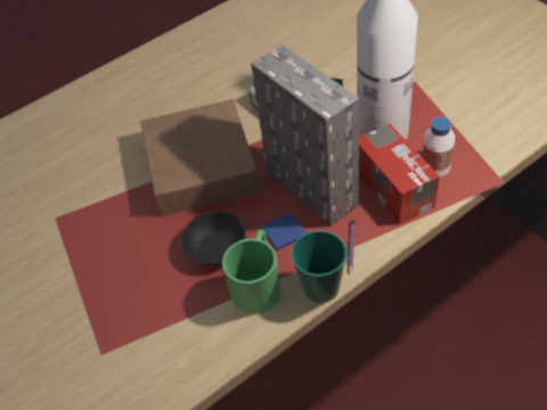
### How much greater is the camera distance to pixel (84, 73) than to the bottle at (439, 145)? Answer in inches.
50.1 inches.

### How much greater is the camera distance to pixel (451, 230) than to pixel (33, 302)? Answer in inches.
30.6 inches.

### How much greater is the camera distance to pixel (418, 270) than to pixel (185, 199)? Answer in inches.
25.3 inches.

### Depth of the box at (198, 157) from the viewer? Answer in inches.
45.7 inches.

